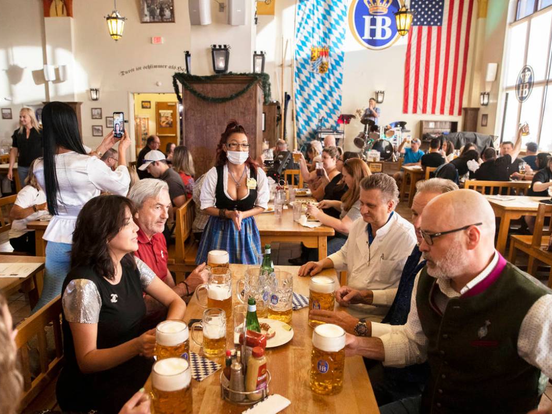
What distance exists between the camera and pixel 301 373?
1377 mm

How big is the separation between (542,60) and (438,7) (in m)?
3.42

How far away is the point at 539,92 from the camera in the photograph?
408 inches

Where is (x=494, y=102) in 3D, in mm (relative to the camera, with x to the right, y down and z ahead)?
(6260, -3000, 11953)

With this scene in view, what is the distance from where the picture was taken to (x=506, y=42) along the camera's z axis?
11462mm

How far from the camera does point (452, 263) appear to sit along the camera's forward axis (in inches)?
53.9

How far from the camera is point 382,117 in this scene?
12.8 m

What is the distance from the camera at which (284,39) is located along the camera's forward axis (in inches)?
479

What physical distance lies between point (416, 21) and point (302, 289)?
12371mm

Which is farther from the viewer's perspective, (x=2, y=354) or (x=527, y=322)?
(x=527, y=322)

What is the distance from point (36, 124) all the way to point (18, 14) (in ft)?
26.2

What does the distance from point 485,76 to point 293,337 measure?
1269cm

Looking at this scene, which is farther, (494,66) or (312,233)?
(494,66)

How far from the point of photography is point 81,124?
11.7 m

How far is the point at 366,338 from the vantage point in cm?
159

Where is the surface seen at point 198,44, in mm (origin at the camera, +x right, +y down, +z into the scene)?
(-926, -1929, 4868)

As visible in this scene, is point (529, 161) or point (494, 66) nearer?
point (529, 161)

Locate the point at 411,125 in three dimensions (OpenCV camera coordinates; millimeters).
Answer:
(4171, -2512, 12811)

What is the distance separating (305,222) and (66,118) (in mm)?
1970

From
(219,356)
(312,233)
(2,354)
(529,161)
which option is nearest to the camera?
(2,354)

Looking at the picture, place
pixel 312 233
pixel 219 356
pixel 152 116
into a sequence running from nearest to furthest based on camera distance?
pixel 219 356
pixel 312 233
pixel 152 116

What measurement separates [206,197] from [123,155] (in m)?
0.69

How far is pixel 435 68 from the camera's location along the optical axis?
12547 mm
